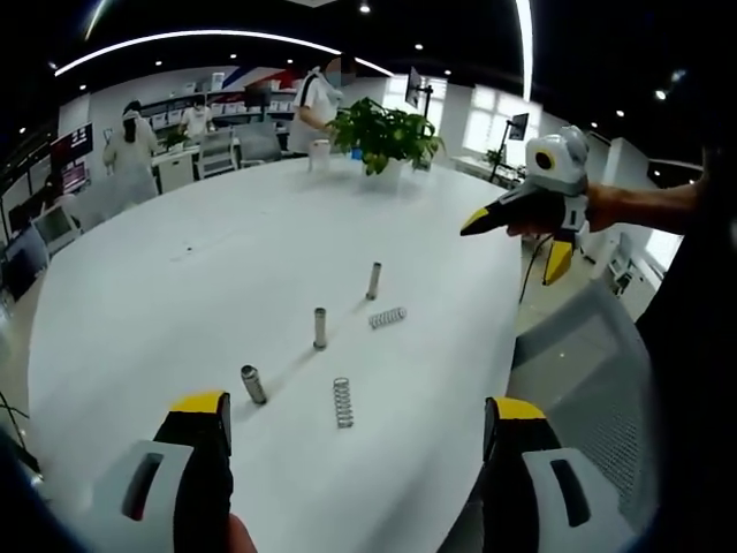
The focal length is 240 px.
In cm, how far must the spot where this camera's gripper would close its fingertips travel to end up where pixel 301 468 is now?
12.5

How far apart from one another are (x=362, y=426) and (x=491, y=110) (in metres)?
5.987

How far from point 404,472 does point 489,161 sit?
14.279 feet

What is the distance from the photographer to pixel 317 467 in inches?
6.66

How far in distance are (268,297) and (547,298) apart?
2398 millimetres

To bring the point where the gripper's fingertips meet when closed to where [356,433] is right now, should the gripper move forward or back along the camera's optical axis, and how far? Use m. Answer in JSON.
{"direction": "forward", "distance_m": 0.085}

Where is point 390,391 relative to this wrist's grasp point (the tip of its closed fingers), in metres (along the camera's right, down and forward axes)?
(0.027, 0.052, 0.127)

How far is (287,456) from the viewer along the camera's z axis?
0.172 metres

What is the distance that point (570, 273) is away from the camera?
2360mm

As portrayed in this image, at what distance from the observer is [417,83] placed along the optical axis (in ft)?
5.148

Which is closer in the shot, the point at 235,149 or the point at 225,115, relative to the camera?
the point at 235,149

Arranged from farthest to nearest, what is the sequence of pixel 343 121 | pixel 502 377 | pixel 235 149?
pixel 235 149, pixel 343 121, pixel 502 377

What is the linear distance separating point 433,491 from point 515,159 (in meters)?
3.234

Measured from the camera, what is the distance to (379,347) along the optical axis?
0.288 m

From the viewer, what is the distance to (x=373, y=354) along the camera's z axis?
0.279m

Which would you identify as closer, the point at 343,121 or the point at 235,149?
the point at 343,121

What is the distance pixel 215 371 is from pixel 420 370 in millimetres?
235

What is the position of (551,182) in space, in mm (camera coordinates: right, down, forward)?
(218, -122, 200)

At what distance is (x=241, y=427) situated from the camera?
0.184 metres

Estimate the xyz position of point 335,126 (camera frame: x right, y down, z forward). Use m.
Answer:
(-0.092, -0.547, 0.692)

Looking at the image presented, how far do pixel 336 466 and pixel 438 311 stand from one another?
0.256m

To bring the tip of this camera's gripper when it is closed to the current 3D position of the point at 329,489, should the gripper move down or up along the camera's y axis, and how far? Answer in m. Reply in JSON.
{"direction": "down", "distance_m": 0.113}

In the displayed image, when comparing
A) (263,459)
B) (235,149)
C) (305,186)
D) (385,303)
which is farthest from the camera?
(235,149)

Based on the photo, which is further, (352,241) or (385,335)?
(352,241)

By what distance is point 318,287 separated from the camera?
362 millimetres

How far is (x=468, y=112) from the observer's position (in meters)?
4.029

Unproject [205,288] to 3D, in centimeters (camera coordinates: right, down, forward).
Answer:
(-24.6, 0.1, 32.5)
